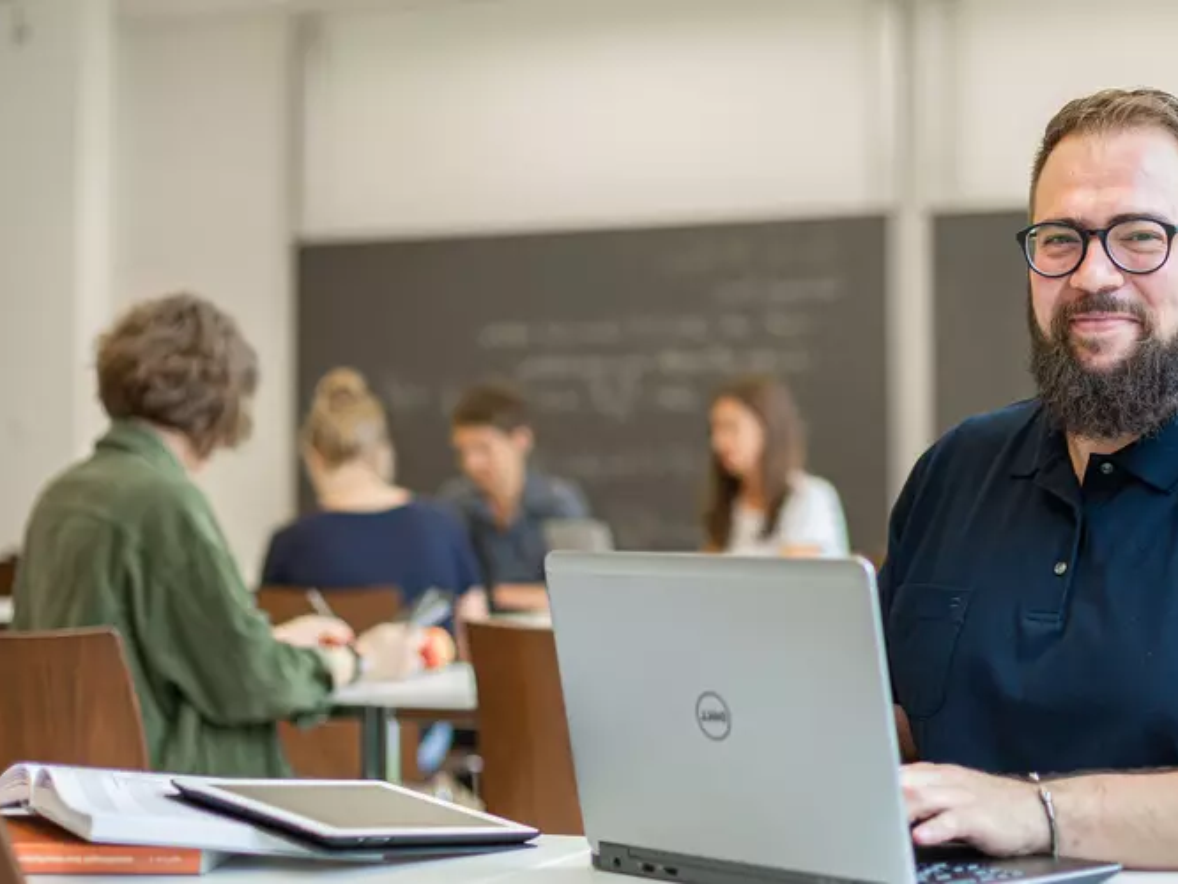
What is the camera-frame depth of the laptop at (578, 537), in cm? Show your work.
Edges: (542, 534), (612, 534)
Physical size parallel to the image plane ≈ 19.7 cm
Size in the image = 612 - 542 = 70 px
Focal length ≈ 1780 px
Depth = focal length * physical size / size in the image = 1780 * 19.7 / 70 = 500.9 cm
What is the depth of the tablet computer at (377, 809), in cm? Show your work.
Edges: (171, 782), (538, 834)
Physical size parallel to the image plane ≈ 31.7 cm
Size in the image = sqrt((538 - 171)^2 + (834 - 782)^2) = 371 px
Depth = focal length * physical size / size in the image = 1780 * 31.7 / 371 = 152.1 cm
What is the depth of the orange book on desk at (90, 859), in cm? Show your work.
Edges: (13, 853), (217, 857)
Physical size parallel to the image plane ≈ 16.2 cm
Size in the image = sqrt((217 - 13)^2 + (857 - 853)^2) = 204 px
Depth = focal length * physical size / size in the image = 1780 * 16.2 / 204 = 141.4 cm
